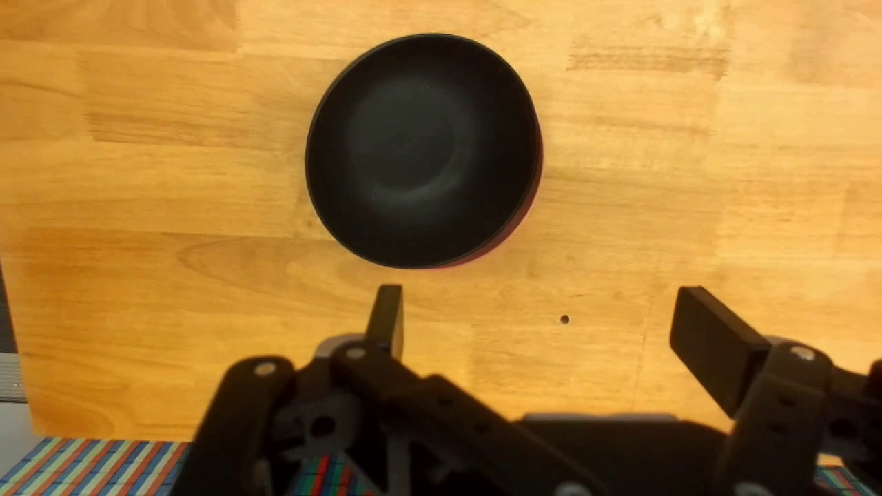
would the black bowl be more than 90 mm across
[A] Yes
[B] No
A
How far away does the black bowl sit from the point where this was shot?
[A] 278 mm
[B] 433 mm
B
